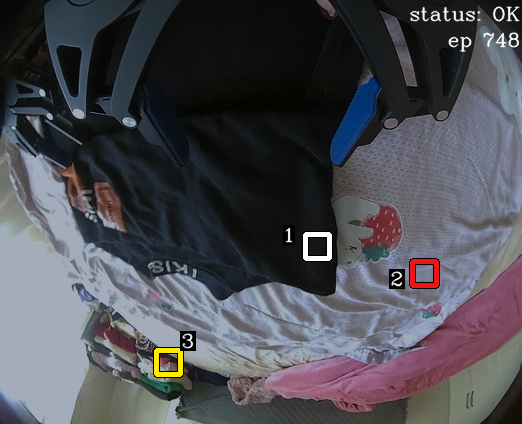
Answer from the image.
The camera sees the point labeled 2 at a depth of 7.7 inches.
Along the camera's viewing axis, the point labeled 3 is 44.5 inches out.
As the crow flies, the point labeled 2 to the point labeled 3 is 67.0 inches.
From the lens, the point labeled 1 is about 6.1 inches away.
